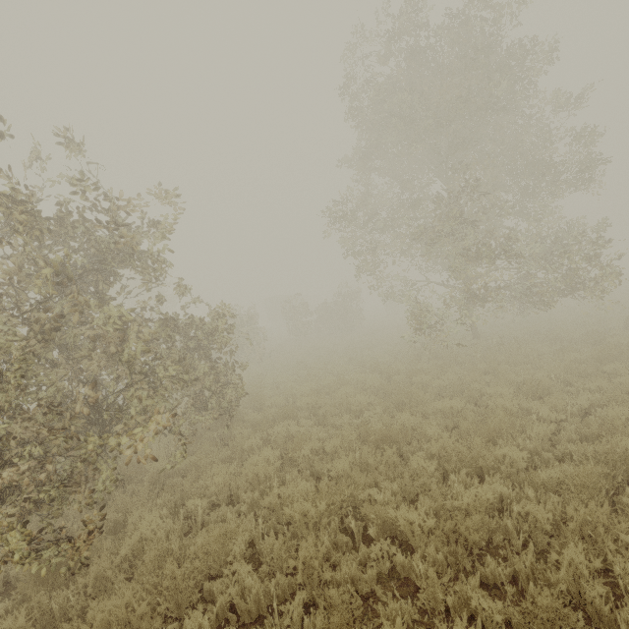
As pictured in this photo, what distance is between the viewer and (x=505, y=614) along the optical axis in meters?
3.28

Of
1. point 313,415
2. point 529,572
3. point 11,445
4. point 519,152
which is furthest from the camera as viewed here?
point 519,152

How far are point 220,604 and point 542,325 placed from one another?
18088mm

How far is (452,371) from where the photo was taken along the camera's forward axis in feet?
36.9

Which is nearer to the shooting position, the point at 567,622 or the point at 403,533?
the point at 567,622

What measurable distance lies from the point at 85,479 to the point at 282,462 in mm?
3825

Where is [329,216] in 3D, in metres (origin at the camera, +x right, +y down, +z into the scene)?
(0.78, -4.98, 16.03)

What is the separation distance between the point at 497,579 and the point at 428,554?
29.8 inches

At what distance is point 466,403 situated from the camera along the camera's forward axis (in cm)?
870

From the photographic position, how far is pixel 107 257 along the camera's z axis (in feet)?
21.3

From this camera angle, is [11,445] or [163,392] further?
[163,392]

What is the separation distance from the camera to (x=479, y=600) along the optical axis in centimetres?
319

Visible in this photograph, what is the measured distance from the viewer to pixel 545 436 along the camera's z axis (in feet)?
19.6

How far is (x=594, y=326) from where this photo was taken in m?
13.4

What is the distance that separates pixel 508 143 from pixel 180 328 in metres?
16.0

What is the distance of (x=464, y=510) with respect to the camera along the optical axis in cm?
449

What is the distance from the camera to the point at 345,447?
711 cm

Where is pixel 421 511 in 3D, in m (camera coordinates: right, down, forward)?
(1.59, 2.93, 4.68)

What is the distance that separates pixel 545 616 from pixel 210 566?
3.84 m

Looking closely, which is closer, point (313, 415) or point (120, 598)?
point (120, 598)

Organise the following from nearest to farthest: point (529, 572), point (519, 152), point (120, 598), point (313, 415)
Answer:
point (529, 572)
point (120, 598)
point (313, 415)
point (519, 152)

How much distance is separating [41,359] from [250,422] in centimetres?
497

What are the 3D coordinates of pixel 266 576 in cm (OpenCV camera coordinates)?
(-63, 345, 414)
